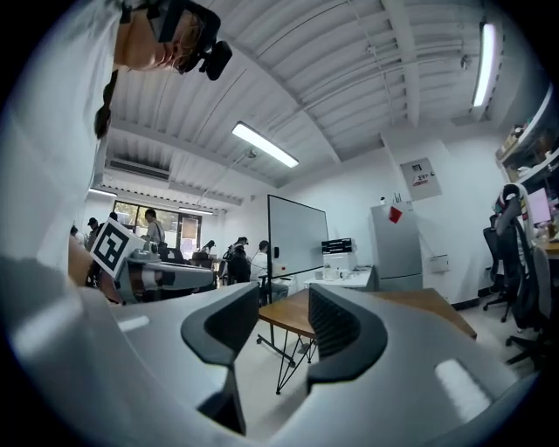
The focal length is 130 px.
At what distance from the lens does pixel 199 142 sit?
1939 millimetres

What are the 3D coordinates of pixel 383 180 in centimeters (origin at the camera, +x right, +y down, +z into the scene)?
(168.3, -64.9, 181.9)

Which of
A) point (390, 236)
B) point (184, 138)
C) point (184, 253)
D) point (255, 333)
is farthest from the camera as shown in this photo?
point (184, 253)

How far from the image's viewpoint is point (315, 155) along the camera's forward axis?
2508 millimetres

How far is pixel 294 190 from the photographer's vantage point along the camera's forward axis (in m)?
3.102

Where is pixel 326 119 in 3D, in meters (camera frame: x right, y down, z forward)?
(0.677, -1.540, 1.682)

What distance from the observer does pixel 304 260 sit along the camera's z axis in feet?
5.199

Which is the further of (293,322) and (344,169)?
(344,169)

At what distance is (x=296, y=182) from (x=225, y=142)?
1784 mm

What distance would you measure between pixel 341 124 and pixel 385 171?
1075 millimetres

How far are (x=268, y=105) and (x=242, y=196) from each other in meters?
3.203

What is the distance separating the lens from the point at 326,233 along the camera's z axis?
2.086 metres

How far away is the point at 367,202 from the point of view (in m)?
1.971

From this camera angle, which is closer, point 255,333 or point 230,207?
point 255,333

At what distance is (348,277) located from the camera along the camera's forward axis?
3.956 ft

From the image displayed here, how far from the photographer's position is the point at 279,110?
1.544 meters

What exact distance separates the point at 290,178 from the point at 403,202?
2.531 m

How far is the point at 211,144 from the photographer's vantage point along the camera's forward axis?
2041 millimetres

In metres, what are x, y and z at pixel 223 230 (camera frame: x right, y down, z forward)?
(-2.293, 0.446, 4.875)

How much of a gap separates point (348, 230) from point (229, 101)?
266.0 centimetres

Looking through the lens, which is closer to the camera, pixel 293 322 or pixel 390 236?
pixel 293 322

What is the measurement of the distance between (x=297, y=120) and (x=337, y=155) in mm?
1024

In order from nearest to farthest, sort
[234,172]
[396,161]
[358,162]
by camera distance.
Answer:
[396,161] → [358,162] → [234,172]
